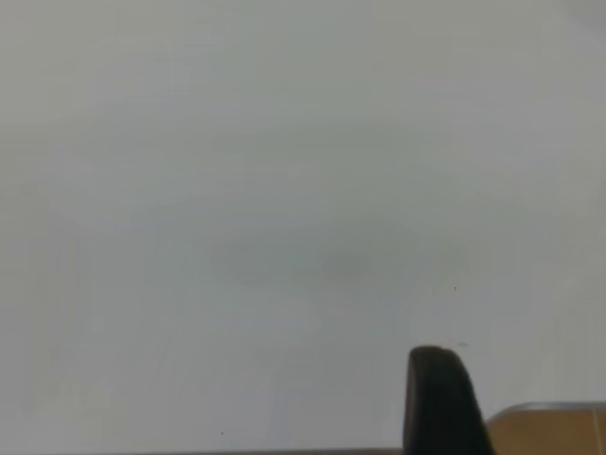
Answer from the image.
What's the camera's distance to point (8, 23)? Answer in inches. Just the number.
23.2
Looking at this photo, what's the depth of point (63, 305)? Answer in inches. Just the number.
19.2
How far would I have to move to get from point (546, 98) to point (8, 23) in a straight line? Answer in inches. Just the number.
15.9
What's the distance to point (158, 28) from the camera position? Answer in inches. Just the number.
23.0
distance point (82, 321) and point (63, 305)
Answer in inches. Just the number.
0.7
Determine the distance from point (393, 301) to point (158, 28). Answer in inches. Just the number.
10.9
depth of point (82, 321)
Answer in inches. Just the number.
19.0
